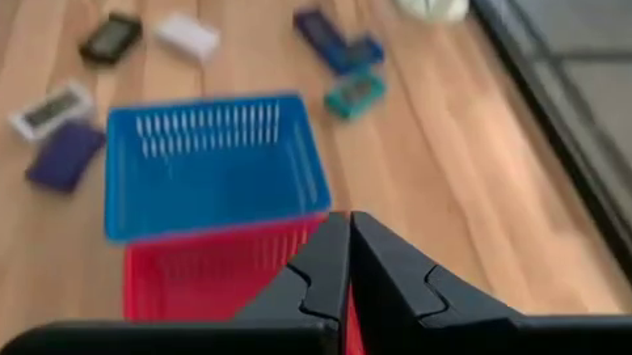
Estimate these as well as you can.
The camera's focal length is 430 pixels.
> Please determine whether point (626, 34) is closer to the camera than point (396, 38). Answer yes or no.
No.
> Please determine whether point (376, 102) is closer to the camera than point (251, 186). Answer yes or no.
No.
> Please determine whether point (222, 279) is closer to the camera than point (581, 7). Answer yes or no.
Yes.
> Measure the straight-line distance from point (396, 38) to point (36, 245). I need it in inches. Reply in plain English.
distance from point (396, 38) to point (36, 245) is roughly 16.8 inches
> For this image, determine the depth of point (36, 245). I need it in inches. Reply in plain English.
The z-distance from the camera to point (36, 245) is 12.8 inches.
